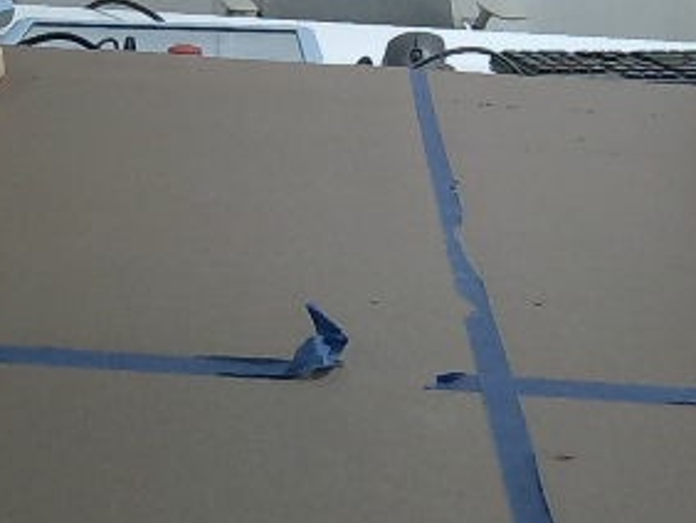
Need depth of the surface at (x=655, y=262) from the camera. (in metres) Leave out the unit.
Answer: 0.431
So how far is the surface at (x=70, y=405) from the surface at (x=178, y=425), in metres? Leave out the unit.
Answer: 0.031
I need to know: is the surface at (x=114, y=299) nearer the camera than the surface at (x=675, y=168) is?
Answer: yes
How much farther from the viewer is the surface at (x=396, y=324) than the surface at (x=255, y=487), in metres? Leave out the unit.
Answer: 0.089
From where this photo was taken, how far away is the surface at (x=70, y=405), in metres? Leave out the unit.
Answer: 0.304
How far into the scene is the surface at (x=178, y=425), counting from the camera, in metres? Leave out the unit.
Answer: 0.299
